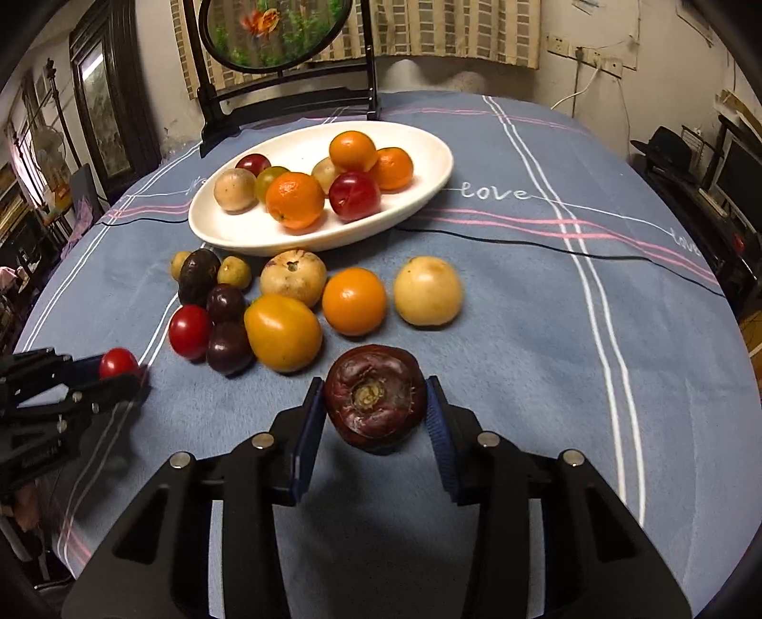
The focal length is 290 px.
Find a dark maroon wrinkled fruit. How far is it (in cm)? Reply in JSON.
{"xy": [374, 392], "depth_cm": 10.7}
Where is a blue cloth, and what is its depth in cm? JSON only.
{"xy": [623, 362], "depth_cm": 13.0}
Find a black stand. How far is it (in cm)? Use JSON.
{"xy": [220, 125], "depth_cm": 46.3}
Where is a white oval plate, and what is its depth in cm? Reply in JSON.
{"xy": [252, 233], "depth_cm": 23.0}
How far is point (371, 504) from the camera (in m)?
0.11
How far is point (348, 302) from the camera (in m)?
0.15
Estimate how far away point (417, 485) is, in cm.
11.0
